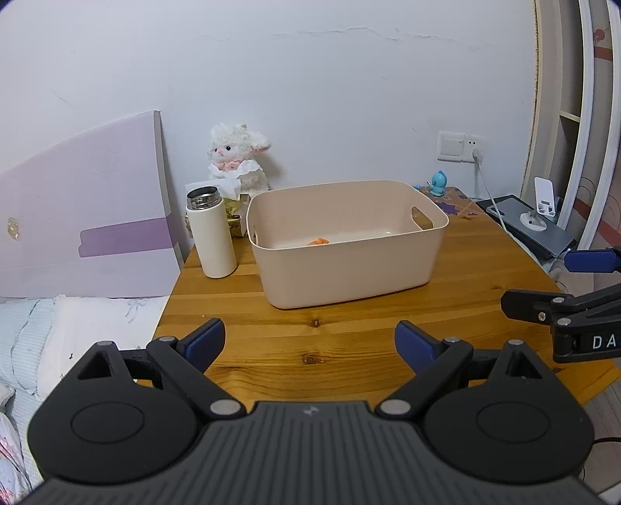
What depth does the camera see the plush lamb at? Write "missing" for anything that's not in the picture.
653 millimetres
Give the pixel coordinates of a lilac headboard. Write "missing" for anything that's not in the picture.
x=86, y=216
Can you see the wooden counter? Return a boolean.
True
Who's closer to the camera, pixel x=311, y=275 or pixel x=282, y=16?
Pixel x=311, y=275
Where in the image can you see a beige bin? Write "missing" for anything that's not in the picture.
x=349, y=267
